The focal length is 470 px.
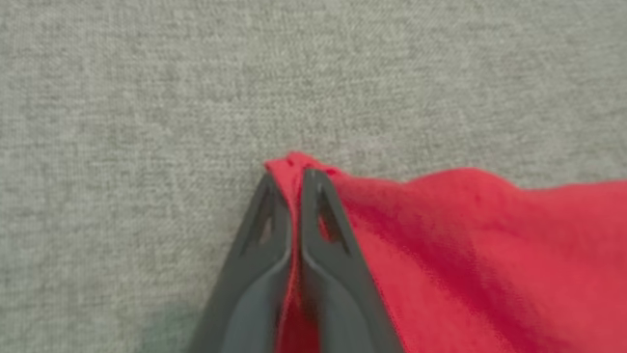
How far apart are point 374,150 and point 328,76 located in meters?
0.019

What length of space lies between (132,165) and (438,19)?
79 millimetres

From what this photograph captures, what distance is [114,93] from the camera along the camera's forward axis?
0.296 feet

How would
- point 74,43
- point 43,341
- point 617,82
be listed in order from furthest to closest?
point 617,82 → point 74,43 → point 43,341

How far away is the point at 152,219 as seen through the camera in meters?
0.083

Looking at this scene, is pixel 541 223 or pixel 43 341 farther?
pixel 541 223

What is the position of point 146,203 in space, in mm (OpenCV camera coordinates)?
(-30, 5, 83)

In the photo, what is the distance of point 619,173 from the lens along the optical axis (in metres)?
0.108

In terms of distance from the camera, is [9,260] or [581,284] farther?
[581,284]

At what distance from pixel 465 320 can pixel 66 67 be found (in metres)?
0.094

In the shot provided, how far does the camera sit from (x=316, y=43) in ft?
0.342

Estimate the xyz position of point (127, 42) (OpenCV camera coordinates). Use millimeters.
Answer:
(-39, -28, 95)

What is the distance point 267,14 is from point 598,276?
0.296 feet

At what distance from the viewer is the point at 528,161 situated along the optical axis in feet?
0.340

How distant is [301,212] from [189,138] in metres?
0.026

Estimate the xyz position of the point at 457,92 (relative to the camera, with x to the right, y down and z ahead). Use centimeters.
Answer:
(3.2, -1.9, 10.6)

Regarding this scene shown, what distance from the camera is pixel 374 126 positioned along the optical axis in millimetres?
99

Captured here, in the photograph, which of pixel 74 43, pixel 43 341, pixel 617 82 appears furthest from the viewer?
pixel 617 82

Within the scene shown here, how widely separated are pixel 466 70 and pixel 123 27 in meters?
0.077

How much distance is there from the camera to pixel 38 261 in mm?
76

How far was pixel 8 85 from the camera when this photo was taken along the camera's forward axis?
0.285 ft

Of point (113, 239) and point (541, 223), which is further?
point (541, 223)

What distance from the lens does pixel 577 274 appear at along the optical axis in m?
0.101
